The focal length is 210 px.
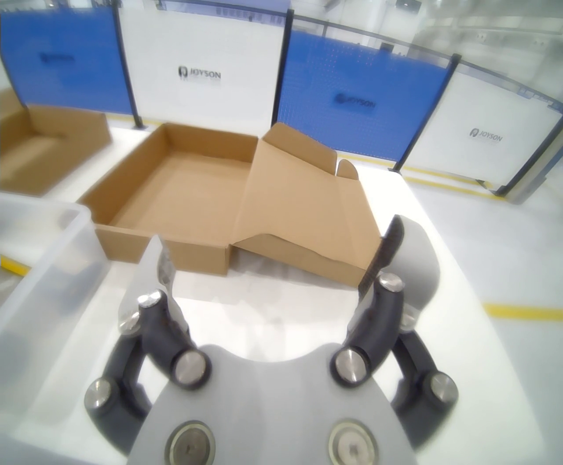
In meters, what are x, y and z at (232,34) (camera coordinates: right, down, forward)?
(-0.383, -1.631, 1.725)

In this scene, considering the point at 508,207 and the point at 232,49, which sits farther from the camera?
the point at 508,207

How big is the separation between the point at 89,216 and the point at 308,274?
281 millimetres

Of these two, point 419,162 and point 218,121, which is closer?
point 218,121

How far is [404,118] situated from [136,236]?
103.65 inches

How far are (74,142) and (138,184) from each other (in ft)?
0.538

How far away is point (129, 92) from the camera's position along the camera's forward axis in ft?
6.885

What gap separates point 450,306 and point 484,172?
10.703 ft

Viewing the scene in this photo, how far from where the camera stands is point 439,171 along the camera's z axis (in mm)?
2534

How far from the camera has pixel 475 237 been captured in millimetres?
1884

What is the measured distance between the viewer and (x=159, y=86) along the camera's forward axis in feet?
6.698

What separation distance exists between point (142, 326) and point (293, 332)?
22.2 cm

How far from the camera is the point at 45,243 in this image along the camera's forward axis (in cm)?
28.3

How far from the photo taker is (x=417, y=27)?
64.29 inches

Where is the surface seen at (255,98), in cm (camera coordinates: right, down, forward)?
(-22.0, -125.0, 206.4)

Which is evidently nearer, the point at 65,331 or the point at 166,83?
the point at 65,331

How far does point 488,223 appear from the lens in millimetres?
2088

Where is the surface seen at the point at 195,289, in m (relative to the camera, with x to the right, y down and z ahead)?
(-0.109, 0.084, 0.280)

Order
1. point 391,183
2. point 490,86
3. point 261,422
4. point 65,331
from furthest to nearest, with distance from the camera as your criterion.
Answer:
point 490,86 > point 391,183 > point 65,331 > point 261,422

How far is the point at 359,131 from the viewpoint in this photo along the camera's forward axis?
2.237 meters

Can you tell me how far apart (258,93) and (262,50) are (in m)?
0.348

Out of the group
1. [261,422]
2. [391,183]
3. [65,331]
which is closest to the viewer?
[261,422]

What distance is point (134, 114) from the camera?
7.385 feet
